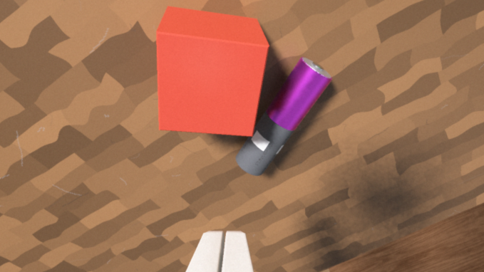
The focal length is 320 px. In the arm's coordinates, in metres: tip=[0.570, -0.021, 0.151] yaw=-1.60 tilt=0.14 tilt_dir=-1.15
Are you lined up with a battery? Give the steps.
Battery: pixel (283, 115)
Spot straight below the gripper: (218, 98)
Gap right in the picture ≈ 0.031 m
Gap up in the picture ≈ -0.002 m
Picture right, in the arm's axes = (cos(yaw), sin(yaw)) = (cos(-1.60), sin(-1.60)) = (-0.029, -1.000)
Picture up, in the arm's axes = (-sin(yaw), cos(yaw)) = (1.000, -0.029)
Move = gap right · picture right + gap up · picture up = 0.031 · (-0.029, -1.000) + (-0.002) · (1.000, -0.029) = (-0.003, -0.031) m
New position = tip + move = (0.570, -0.021) + (-0.003, -0.031) = (0.567, -0.052) m
Length of the move = √((-0.003)² + (-0.031)²) = 0.031 m
Lined up (within 0.02 m)? 0.031 ≥ 0.02, so no
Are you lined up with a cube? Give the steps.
Cube: pixel (209, 72)
Spot straight below the gripper: (218, 98)
Gap right in the picture ≈ -0.002 m
Gap up in the picture ≈ 0.030 m
Picture right, in the arm's axes = (cos(yaw), sin(yaw)) = (cos(-1.60), sin(-1.60)) = (-0.029, -1.000)
Picture up, in the arm's axes = (-sin(yaw), cos(yaw)) = (1.000, -0.029)
Move = gap right · picture right + gap up · picture up = -0.002 · (-0.029, -1.000) + 0.030 · (1.000, -0.029) = (0.030, 0.001) m
New position = tip + move = (0.570, -0.021) + (0.030, 0.001) = (0.600, -0.020) m
Length of the move = √(0.030² + 0.001²) = 0.030 m
Lined up (within 0.02 m)? 0.030 ≥ 0.02, so no
